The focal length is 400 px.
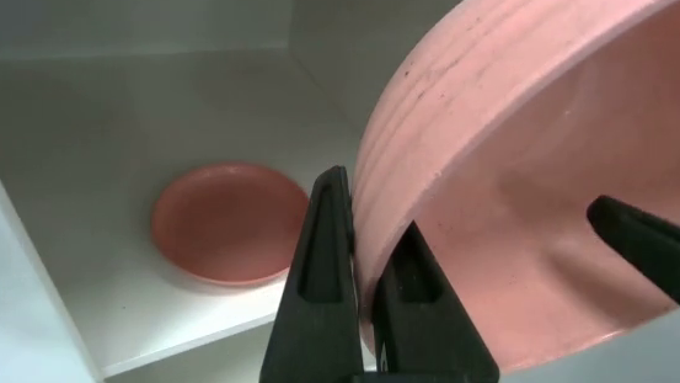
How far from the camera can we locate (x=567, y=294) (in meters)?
0.161

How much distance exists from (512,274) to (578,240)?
0.028m

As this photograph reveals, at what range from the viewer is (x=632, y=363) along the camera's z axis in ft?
1.135

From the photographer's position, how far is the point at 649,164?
0.142m

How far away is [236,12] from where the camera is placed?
0.614 m

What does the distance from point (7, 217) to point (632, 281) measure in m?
0.265

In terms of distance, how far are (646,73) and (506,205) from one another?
60mm

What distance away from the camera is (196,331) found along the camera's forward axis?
34.7 centimetres

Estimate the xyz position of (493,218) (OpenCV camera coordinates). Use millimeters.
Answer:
(60, 11, 158)

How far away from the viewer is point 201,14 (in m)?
0.592

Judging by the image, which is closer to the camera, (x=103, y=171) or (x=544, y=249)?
(x=544, y=249)

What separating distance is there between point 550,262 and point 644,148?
5.3 cm

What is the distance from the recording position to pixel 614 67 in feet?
0.423

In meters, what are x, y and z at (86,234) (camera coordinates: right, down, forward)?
(-0.255, 0.043, 0.390)

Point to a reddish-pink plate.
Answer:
(229,222)

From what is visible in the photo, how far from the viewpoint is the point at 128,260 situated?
379mm

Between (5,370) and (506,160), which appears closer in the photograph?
(506,160)

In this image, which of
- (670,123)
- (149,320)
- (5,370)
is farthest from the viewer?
(149,320)
